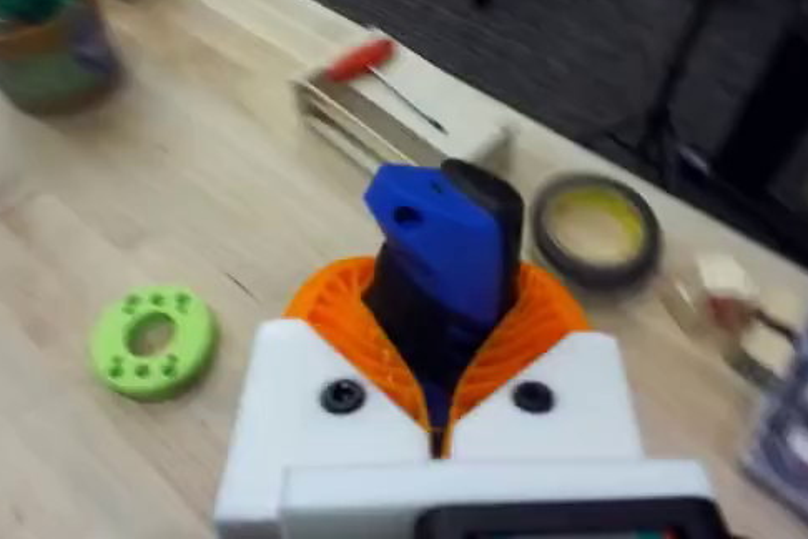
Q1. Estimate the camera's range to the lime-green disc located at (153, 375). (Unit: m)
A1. 0.438m

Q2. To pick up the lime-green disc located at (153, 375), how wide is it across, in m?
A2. 0.090m

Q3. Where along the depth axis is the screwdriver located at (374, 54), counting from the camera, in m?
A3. 0.570m

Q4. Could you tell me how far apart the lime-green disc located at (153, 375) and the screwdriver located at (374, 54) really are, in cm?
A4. 33.5cm

